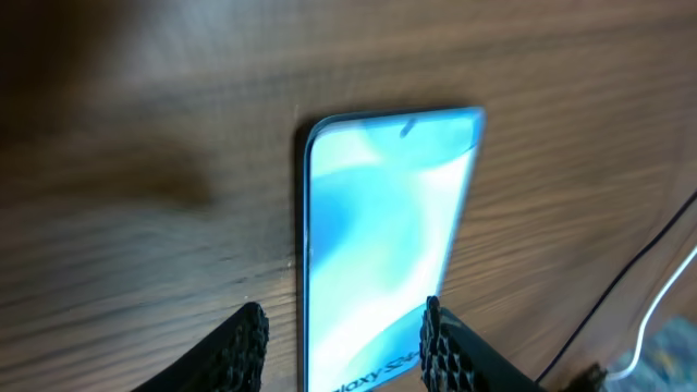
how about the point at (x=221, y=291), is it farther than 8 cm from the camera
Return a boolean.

true

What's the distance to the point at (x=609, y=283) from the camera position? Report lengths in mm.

roughly 376 mm

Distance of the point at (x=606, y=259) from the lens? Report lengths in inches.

roughly 13.0 in

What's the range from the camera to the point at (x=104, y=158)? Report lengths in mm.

roughly 88 mm

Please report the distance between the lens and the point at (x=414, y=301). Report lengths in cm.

roughly 17.7 cm

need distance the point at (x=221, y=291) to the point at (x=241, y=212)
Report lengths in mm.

roughly 32 mm

